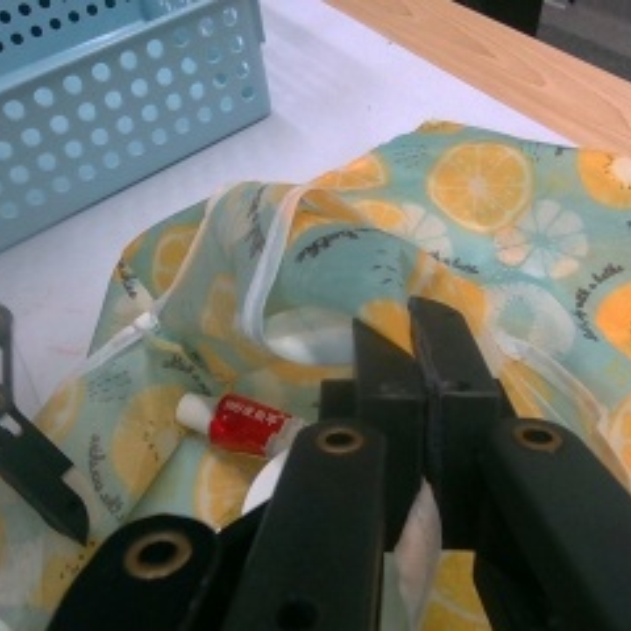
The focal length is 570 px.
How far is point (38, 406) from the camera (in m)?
0.250
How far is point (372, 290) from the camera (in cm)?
10.8
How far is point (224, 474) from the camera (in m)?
0.220
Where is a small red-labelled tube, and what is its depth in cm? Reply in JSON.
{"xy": [248, 427], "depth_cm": 21.0}
